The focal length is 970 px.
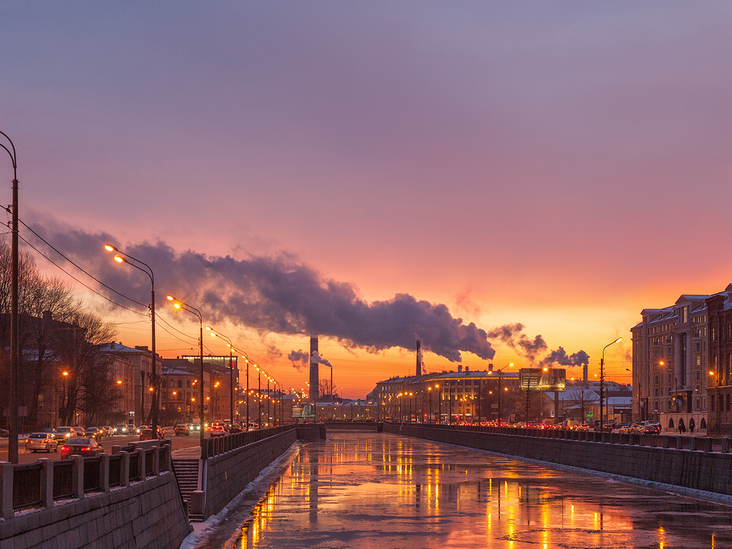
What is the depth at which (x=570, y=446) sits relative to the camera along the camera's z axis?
2481 inches

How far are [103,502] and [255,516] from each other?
1624 centimetres

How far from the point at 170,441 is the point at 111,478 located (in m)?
10.1

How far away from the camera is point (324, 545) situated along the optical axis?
25.4m

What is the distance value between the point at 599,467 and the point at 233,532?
32142mm

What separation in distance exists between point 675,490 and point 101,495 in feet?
101

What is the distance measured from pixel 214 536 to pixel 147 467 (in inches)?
181

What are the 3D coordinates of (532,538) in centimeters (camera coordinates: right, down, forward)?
(460, 728, 2671)

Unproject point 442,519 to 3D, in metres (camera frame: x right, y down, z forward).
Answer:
(2.53, 8.08, 31.99)

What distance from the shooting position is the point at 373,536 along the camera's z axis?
2721 cm

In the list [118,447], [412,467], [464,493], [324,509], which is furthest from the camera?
[412,467]

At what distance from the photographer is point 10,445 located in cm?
2333

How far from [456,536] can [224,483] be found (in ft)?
39.5

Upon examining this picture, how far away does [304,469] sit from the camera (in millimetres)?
62821

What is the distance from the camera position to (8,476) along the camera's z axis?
514 inches

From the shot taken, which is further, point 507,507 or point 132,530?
point 507,507

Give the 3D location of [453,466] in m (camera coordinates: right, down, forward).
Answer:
(5.97, 13.01, 65.81)

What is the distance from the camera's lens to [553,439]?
68.4 metres

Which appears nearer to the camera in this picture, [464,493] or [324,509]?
[324,509]

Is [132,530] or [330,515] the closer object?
[132,530]

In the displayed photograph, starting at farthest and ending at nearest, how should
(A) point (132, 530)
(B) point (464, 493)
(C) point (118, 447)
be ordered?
(B) point (464, 493) → (C) point (118, 447) → (A) point (132, 530)

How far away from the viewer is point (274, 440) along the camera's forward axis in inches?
2865

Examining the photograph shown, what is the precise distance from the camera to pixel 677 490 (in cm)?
4196
